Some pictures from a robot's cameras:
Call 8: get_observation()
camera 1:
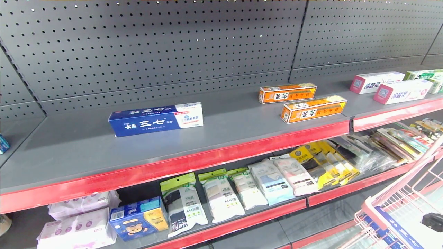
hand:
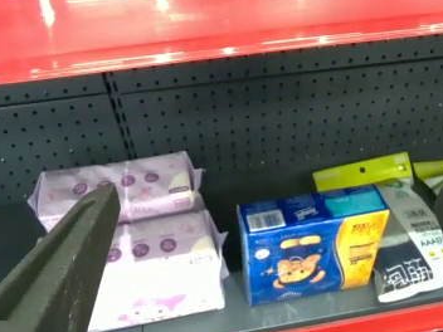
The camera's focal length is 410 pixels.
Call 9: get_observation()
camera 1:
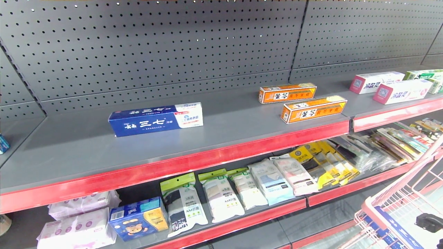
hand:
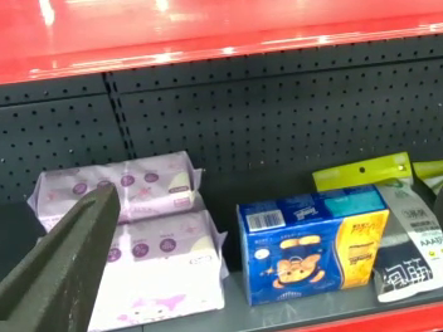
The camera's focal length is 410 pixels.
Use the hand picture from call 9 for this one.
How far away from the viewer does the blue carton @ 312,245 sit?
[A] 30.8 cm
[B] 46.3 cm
[B] 46.3 cm
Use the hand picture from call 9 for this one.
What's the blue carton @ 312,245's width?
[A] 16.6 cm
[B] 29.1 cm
[A] 16.6 cm
